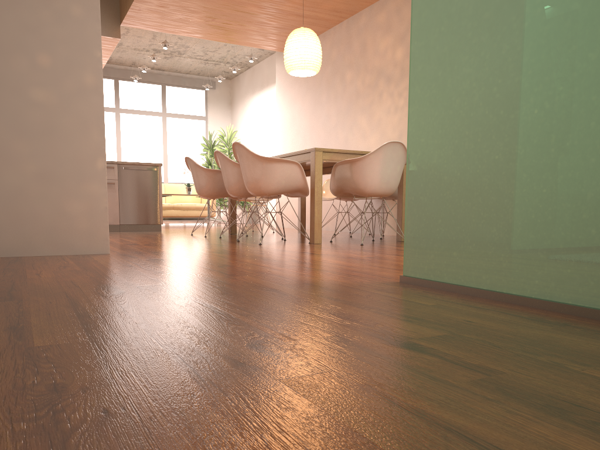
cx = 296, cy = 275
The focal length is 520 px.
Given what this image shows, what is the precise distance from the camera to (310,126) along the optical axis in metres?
7.80

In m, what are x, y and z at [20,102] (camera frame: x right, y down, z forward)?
(-1.61, -1.01, 3.02)

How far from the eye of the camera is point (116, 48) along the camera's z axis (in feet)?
33.0

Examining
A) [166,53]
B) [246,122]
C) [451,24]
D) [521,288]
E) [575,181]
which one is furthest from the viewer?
[246,122]

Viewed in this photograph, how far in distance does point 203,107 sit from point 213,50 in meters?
2.15

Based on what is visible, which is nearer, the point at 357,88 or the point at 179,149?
the point at 357,88

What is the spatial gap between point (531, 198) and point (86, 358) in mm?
1287

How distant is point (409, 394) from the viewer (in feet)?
2.63

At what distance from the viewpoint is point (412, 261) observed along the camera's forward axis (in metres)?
2.01

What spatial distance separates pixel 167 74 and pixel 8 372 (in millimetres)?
12044

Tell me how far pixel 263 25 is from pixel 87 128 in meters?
4.67

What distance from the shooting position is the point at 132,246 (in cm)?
405

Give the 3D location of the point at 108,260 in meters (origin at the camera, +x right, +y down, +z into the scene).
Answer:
(-1.05, -0.08, 2.91)

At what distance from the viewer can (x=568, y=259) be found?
1.44 metres

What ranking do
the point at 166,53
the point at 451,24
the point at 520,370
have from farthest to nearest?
1. the point at 166,53
2. the point at 451,24
3. the point at 520,370

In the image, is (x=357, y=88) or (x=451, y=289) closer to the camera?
(x=451, y=289)

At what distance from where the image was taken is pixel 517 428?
2.22 ft

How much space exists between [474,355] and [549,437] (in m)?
0.38

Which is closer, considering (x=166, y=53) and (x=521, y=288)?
(x=521, y=288)

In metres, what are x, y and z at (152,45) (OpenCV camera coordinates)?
(-2.75, -4.38, 9.88)

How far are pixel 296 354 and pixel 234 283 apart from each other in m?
1.04

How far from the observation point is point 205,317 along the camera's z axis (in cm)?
137

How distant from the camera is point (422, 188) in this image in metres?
1.95
